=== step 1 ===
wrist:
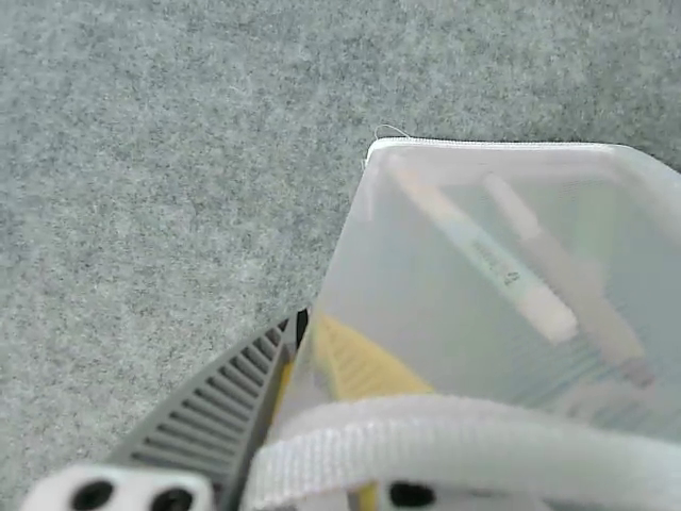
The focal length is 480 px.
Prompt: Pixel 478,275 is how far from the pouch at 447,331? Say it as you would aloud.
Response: One inch

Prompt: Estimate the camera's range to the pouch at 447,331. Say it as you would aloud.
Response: Eight inches

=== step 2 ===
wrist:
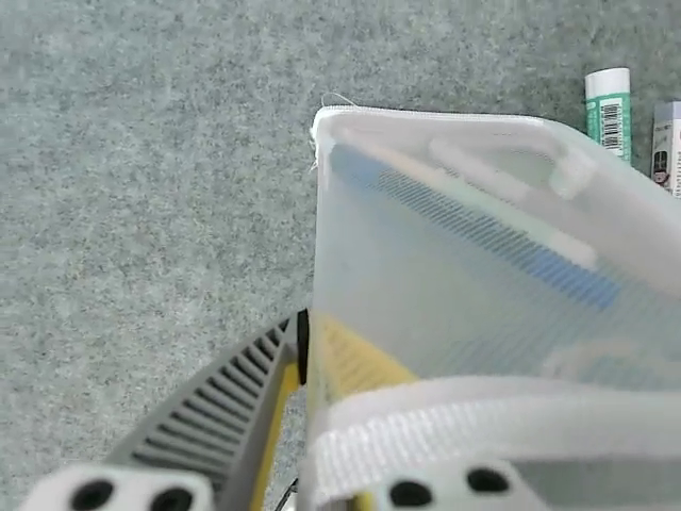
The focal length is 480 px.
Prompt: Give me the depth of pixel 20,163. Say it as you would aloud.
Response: Ten inches

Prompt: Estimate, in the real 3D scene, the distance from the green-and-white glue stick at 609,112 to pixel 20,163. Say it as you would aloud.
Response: Twelve inches

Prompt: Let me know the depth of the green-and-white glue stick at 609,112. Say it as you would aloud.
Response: Nine inches

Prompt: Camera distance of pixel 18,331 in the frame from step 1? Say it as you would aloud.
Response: Ten inches

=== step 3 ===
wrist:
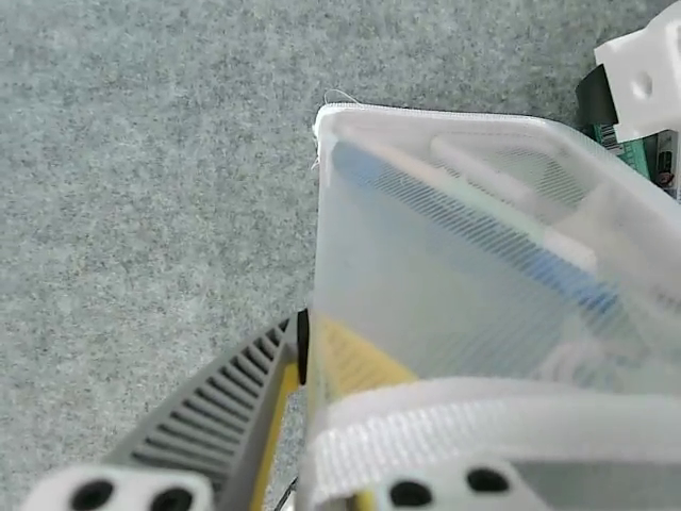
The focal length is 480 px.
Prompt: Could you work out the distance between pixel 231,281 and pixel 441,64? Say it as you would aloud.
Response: Six inches

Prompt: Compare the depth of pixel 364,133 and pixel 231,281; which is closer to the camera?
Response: Pixel 364,133

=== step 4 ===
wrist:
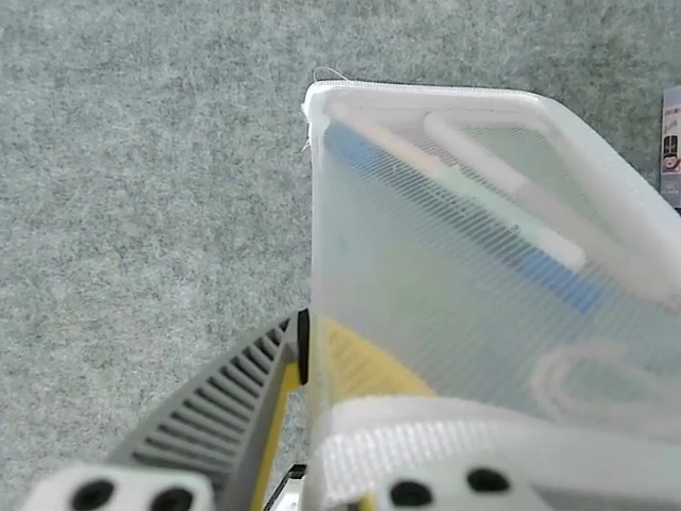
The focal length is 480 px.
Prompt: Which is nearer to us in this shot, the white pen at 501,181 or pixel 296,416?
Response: The white pen at 501,181

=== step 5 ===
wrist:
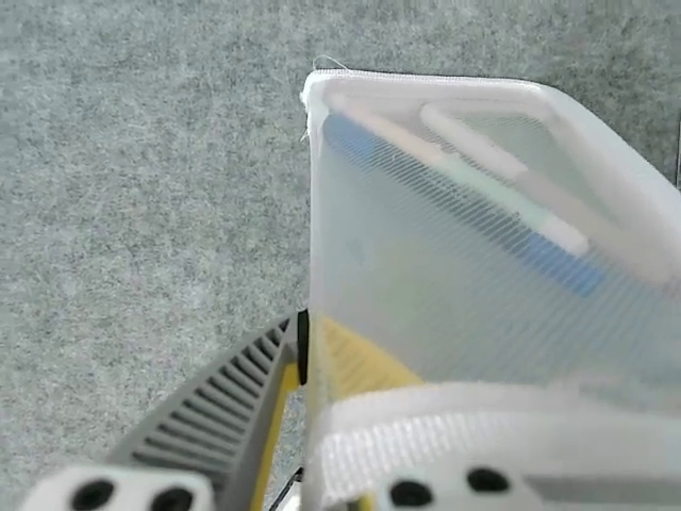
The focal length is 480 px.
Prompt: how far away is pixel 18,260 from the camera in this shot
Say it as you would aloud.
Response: Ten inches

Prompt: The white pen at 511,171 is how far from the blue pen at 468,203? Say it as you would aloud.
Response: One inch

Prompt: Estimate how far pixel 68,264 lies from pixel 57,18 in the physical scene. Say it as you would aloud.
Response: Five inches

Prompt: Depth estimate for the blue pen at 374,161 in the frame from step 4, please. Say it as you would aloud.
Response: Seven inches

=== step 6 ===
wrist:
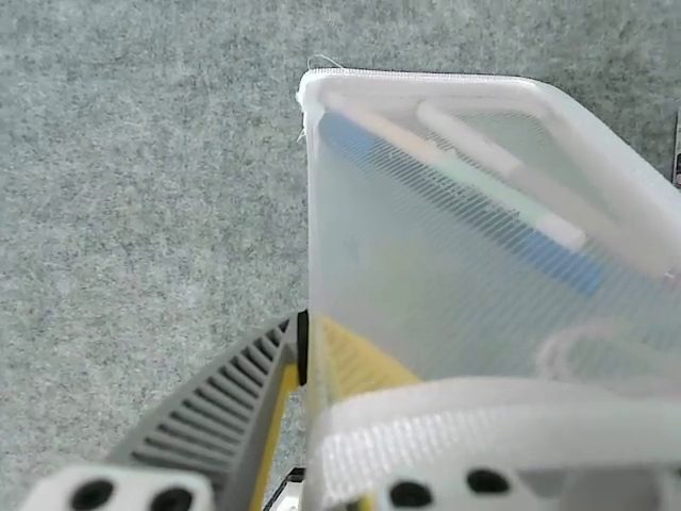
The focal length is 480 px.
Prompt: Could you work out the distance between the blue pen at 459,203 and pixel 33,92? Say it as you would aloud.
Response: Eight inches

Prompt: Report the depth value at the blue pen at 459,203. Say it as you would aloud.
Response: Seven inches

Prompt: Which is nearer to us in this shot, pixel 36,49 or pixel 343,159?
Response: Pixel 343,159

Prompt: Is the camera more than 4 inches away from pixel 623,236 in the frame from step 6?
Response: Yes

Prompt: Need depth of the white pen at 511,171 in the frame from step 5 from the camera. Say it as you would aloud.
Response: Eight inches

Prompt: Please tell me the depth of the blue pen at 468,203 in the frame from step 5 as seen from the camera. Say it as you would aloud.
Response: Eight inches

